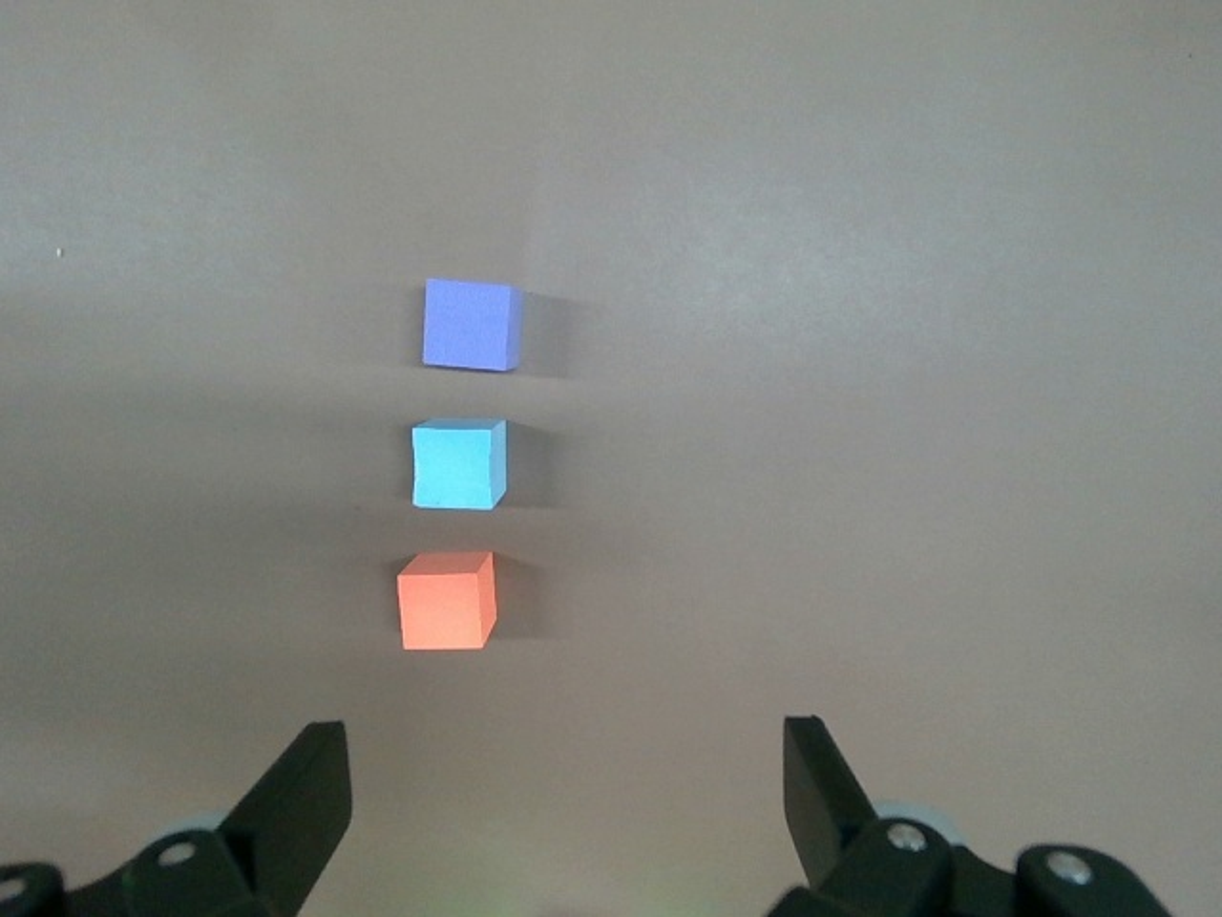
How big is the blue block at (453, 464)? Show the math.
Actual span ≈ 6.9 cm
Edges: (415, 464), (506, 464)
Span in the image = 506 - 415 = 91 px
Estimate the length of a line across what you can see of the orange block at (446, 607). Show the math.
Actual span ≈ 7.6 cm
Edges: (446, 553), (446, 648)
Span in the image = 648 - 553 = 95 px
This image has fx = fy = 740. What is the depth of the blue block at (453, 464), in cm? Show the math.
Depth = focal length * actual span / span in the image = 740 * 6.9 / 91 = 56.1 cm
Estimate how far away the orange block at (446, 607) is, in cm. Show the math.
Depth = focal length * actual span / span in the image = 740 * 7.6 / 95 = 59.2 cm
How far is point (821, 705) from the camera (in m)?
0.632
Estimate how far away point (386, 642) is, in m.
0.633
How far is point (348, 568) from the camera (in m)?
0.622
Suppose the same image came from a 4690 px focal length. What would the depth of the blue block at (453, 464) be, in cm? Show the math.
Depth = focal length * actual span / span in the image = 4690 * 6.9 / 91 = 355.6 cm
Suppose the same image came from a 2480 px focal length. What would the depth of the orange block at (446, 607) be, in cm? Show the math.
Depth = focal length * actual span / span in the image = 2480 * 7.6 / 95 = 198.4 cm
